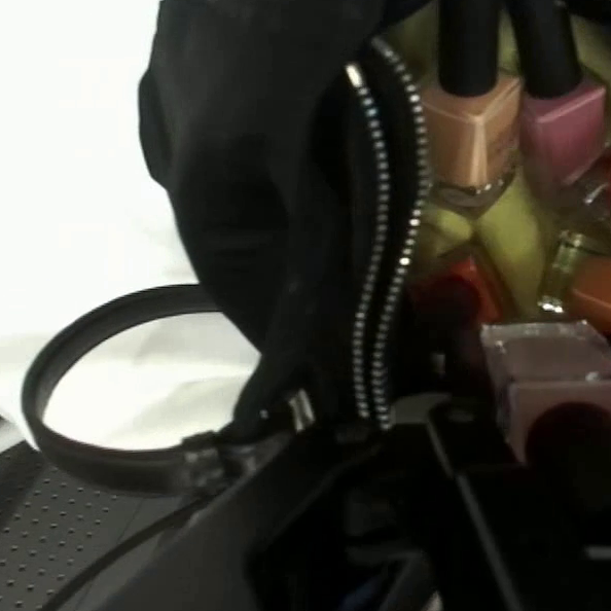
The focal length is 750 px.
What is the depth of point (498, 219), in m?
0.261
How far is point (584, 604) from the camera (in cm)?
7.6
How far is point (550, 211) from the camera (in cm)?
26.1
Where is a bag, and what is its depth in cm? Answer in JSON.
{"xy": [283, 137], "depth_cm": 14.2}
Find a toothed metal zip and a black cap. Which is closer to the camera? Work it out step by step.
Toothed metal zip: pixel (351, 68), depth ≈ 13.7 cm
Black cap: pixel (543, 32), depth ≈ 21.3 cm
Comparison: 13.7 < 21.3
Closer: toothed metal zip
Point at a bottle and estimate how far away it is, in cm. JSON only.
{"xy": [470, 94], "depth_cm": 21.9}
